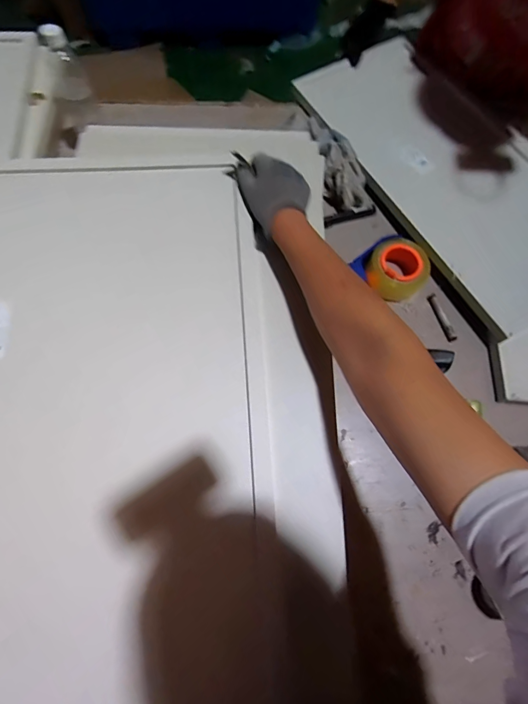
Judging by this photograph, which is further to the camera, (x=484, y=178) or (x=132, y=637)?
(x=484, y=178)

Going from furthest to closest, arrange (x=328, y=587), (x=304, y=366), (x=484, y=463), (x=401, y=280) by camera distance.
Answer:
(x=401, y=280), (x=304, y=366), (x=328, y=587), (x=484, y=463)

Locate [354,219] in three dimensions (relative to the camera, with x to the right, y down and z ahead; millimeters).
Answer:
(173, -254, 682)

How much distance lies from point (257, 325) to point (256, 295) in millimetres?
42

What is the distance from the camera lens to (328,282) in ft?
1.28

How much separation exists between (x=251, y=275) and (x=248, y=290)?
2.4 cm

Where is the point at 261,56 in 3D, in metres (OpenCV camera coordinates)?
(-0.009, -1.327, 1.607)

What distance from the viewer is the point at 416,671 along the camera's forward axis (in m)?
0.45

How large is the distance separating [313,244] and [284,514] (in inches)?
12.14

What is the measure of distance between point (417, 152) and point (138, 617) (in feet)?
2.69

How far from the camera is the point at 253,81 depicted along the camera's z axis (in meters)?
1.68

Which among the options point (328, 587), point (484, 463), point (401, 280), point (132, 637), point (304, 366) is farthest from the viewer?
point (401, 280)

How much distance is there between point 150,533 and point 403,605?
365 millimetres

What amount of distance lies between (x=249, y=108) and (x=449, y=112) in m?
0.41

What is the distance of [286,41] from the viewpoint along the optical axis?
5.066ft

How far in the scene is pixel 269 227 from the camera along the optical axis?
18.20 inches

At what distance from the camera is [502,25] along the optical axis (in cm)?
56.7

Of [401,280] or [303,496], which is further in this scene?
[401,280]

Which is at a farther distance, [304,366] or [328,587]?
[304,366]

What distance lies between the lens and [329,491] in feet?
1.29

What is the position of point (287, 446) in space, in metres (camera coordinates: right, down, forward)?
(0.027, 0.107, 0.404)

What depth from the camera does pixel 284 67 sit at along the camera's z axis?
5.302 ft

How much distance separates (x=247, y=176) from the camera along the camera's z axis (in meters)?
0.48
